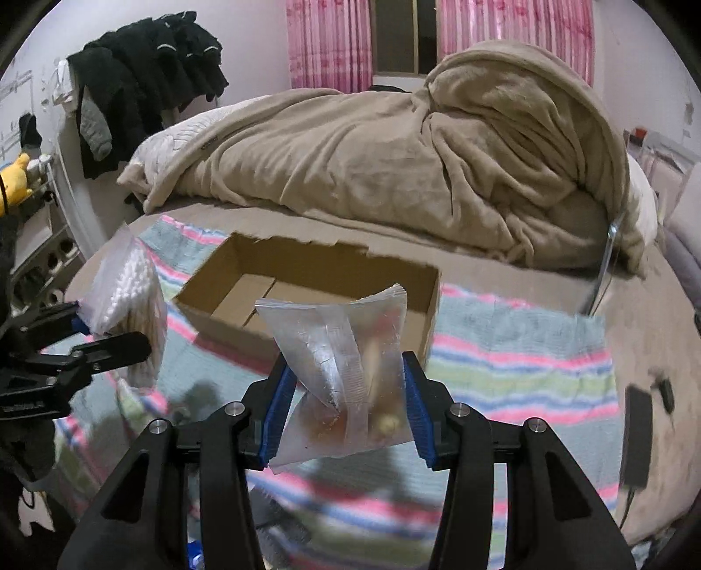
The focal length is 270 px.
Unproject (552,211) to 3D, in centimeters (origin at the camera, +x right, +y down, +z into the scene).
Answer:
(36.0, -13.3, 35.8)

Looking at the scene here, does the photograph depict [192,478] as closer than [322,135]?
Yes

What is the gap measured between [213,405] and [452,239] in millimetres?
428

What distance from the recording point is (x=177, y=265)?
0.412 m

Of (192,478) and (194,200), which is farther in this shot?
(194,200)

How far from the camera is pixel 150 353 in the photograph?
128 mm

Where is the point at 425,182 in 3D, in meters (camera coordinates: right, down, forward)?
(0.130, -0.172, 0.409)

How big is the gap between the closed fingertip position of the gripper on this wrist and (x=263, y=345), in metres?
0.114

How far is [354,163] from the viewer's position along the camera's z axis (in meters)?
0.443

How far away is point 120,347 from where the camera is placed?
0.359ft

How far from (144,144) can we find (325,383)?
86.2 cm

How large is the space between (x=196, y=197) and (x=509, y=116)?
2.493 ft

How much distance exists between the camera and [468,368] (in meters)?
0.241

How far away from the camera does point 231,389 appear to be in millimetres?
234

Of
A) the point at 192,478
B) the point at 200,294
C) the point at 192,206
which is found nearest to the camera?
the point at 192,478

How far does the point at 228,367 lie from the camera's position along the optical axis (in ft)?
0.835

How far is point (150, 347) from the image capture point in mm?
138

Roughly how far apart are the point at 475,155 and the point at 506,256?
18.2cm

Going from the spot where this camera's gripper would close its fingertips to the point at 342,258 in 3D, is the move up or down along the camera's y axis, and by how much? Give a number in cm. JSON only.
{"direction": "up", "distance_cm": 6.7}

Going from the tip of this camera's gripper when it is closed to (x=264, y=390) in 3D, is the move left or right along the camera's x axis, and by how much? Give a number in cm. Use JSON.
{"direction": "left", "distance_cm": 3.1}

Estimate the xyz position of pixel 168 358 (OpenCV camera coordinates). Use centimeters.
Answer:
(-21.2, 8.5, 26.2)

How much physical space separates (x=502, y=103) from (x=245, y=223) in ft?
1.761

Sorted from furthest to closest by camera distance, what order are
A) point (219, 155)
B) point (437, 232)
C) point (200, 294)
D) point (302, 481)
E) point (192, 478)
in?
point (219, 155) → point (437, 232) → point (200, 294) → point (302, 481) → point (192, 478)

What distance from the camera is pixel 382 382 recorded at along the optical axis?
0.333ft

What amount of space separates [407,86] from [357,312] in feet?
9.432

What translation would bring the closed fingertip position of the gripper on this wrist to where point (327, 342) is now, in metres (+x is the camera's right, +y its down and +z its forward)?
(-0.008, -0.015, -0.027)
